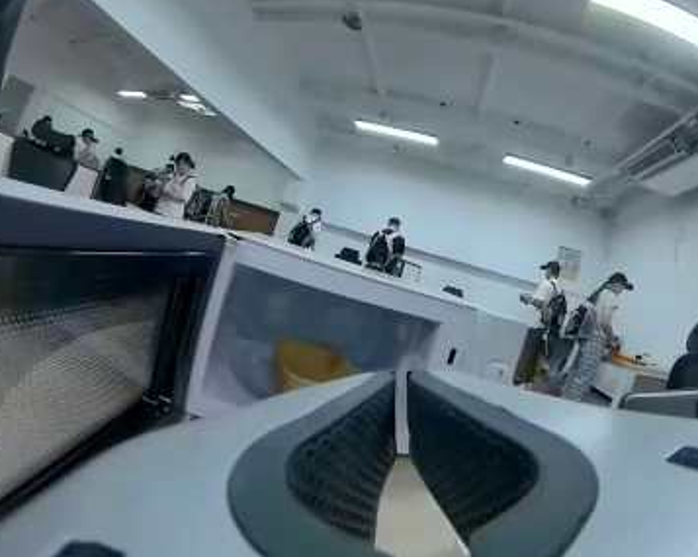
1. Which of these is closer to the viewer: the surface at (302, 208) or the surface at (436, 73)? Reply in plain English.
Checking the surface at (302, 208) against the surface at (436, 73), the one with less depth is the surface at (436, 73).
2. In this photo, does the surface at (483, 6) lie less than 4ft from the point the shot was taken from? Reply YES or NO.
NO
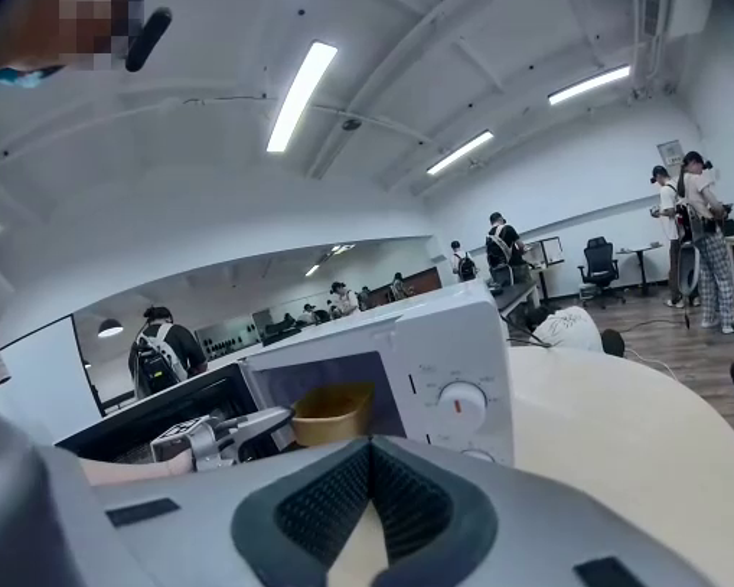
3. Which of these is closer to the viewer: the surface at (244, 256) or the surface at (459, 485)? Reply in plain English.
Checking the surface at (244, 256) against the surface at (459, 485), the one with less depth is the surface at (459, 485).
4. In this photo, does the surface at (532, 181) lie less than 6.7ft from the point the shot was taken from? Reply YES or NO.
NO
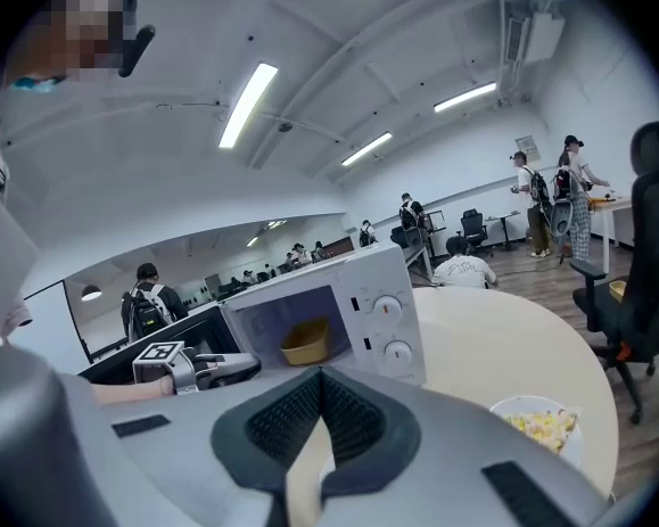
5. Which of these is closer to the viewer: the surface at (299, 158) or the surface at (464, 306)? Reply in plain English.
Checking the surface at (299, 158) against the surface at (464, 306), the one with less depth is the surface at (464, 306).
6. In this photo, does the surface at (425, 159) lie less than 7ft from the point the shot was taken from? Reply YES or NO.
NO
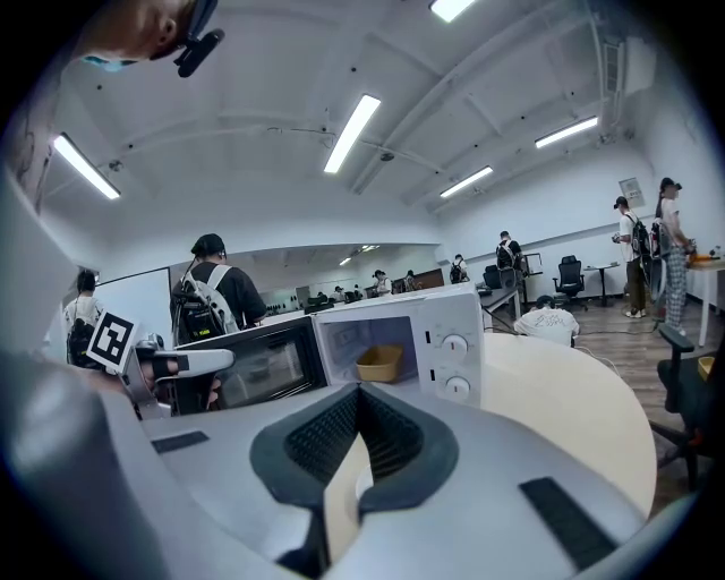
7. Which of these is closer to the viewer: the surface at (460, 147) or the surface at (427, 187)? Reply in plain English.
Checking the surface at (460, 147) against the surface at (427, 187), the one with less depth is the surface at (460, 147).
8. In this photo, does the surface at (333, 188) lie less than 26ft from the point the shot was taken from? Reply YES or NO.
YES
